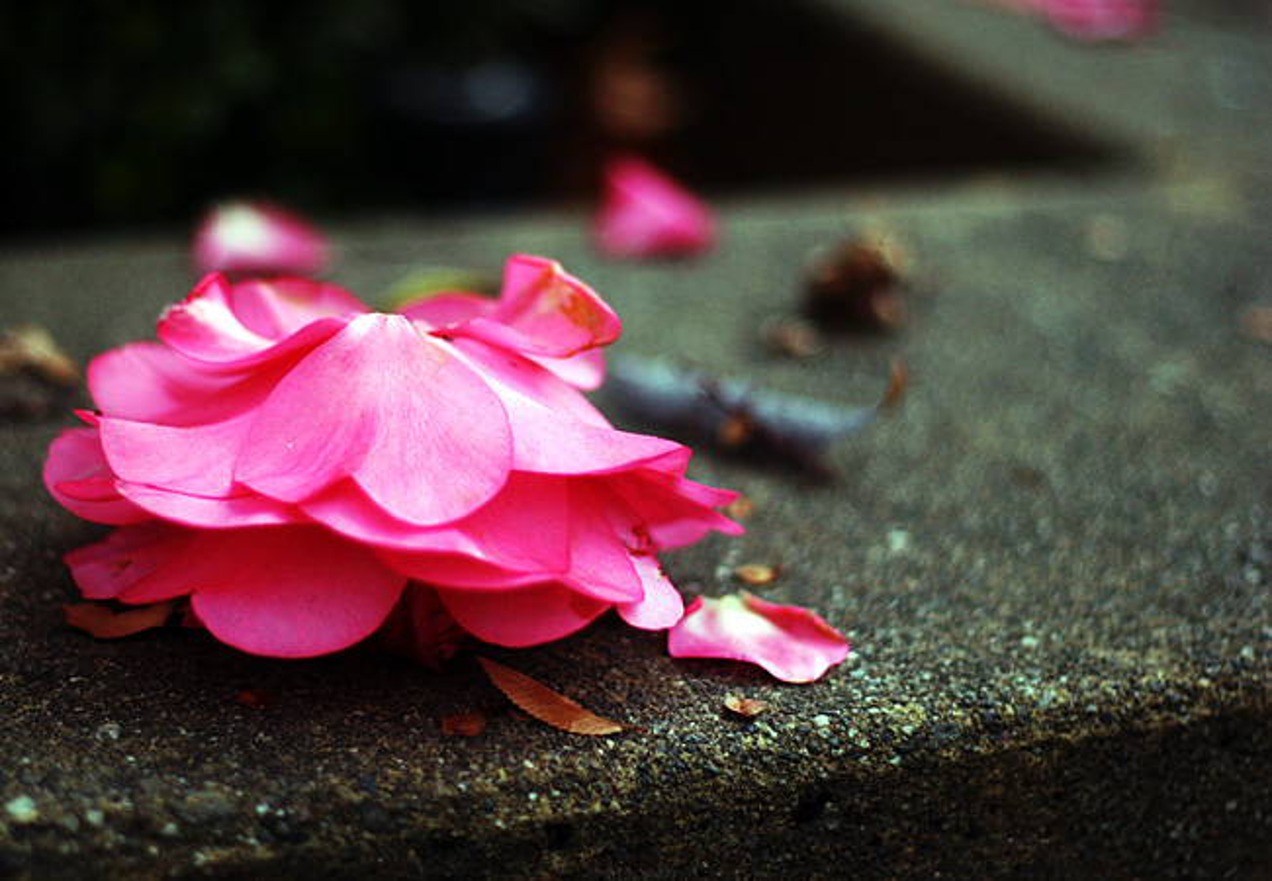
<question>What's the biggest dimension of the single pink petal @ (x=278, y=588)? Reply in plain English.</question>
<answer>Taking its longest dimension, the single pink petal @ (x=278, y=588) measures about 3.4 centimeters.</answer>
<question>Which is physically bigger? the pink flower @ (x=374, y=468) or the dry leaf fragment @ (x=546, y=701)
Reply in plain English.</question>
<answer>Of the pink flower @ (x=374, y=468) and the dry leaf fragment @ (x=546, y=701), the object with the longer maximum extent is the pink flower.</answer>
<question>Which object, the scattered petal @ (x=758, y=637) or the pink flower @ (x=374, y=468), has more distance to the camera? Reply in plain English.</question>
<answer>Comparing how far the scattered petal @ (x=758, y=637) and the pink flower @ (x=374, y=468) are from the camera, the farther is the scattered petal.</answer>
